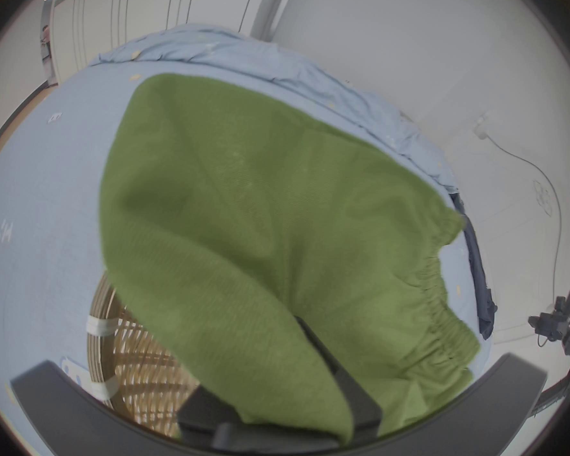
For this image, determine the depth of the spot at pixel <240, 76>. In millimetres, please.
324 mm
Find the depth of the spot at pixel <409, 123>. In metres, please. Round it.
0.56 m
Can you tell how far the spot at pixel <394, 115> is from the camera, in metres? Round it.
0.53 m
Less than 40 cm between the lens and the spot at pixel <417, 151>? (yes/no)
No
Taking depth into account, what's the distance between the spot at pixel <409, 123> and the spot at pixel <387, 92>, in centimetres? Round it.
94 cm
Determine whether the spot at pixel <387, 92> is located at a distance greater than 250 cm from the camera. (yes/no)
No
